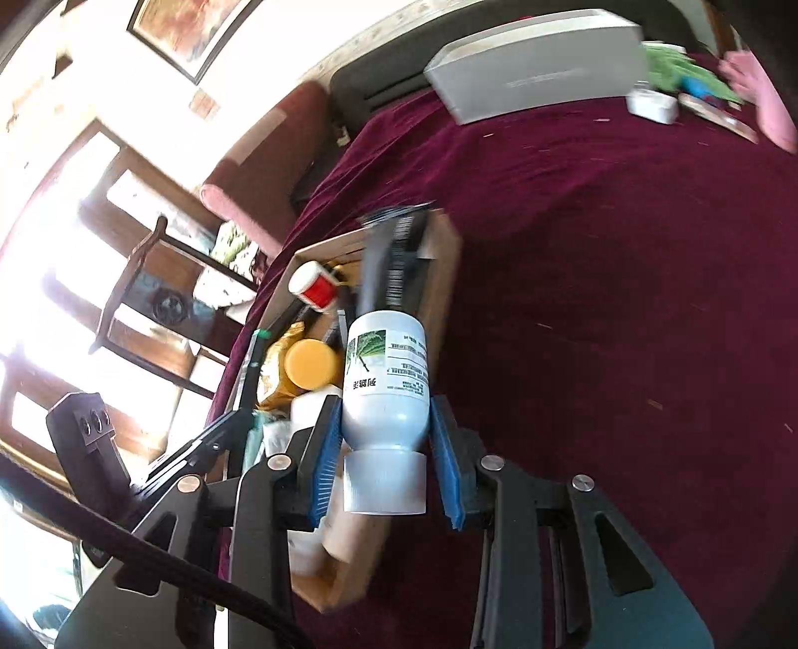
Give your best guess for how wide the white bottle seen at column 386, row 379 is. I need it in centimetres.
3.0 centimetres

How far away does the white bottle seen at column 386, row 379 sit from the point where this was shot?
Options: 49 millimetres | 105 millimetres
105 millimetres

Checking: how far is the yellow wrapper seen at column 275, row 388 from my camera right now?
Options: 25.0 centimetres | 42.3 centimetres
25.0 centimetres

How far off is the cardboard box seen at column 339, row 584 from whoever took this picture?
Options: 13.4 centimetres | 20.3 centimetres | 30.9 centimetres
13.4 centimetres

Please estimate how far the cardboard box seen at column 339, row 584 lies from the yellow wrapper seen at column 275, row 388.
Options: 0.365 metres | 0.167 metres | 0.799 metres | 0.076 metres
0.167 metres

